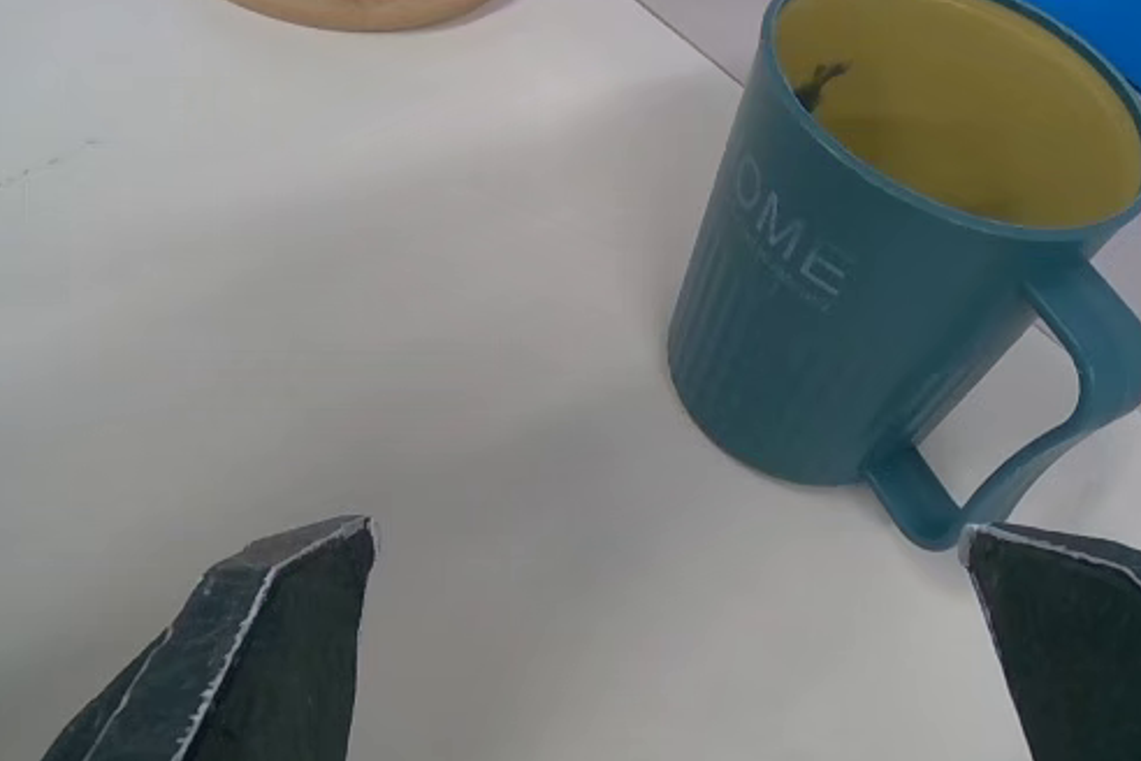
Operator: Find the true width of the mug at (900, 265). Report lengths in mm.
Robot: 87
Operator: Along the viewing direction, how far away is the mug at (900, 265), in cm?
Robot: 16.5
